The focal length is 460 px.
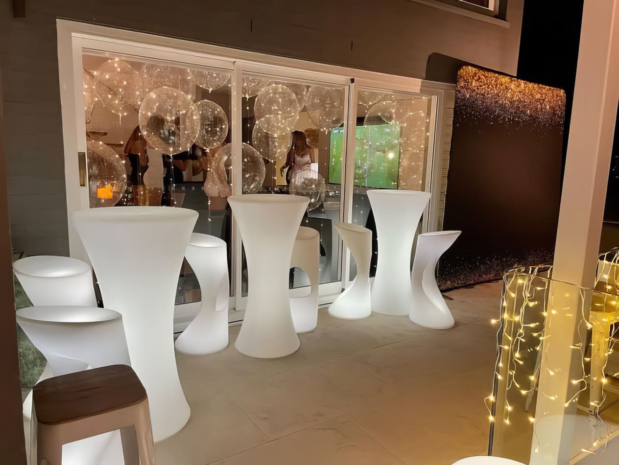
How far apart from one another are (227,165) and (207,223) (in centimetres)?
44

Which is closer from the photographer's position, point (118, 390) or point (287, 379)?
point (118, 390)

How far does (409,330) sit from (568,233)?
1882 millimetres

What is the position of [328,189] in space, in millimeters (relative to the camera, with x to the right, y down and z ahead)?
(157, -356, 3826)

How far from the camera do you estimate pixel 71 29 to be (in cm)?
246

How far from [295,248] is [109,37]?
64.4 inches

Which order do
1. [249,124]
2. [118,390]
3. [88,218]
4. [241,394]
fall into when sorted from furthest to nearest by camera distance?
1. [249,124]
2. [241,394]
3. [88,218]
4. [118,390]

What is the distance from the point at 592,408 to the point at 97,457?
1.77 meters

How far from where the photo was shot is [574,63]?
199 inches

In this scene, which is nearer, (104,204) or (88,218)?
(88,218)

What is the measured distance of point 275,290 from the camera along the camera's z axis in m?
2.70

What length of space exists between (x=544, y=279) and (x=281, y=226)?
4.60 ft

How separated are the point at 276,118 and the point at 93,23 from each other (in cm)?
136

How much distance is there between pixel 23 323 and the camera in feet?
4.80

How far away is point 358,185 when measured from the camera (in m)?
3.97

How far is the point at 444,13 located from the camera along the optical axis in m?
4.00

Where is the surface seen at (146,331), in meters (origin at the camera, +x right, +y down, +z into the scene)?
(-0.67, 0.40, 1.87)

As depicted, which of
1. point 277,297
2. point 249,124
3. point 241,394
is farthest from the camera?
point 249,124

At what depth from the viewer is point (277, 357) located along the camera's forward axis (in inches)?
107

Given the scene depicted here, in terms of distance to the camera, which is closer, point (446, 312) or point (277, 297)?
point (277, 297)

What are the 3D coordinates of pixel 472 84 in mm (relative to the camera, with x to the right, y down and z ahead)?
(1451, -1320, 4098)

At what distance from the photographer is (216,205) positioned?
3281 mm

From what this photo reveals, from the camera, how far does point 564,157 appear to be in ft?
17.8
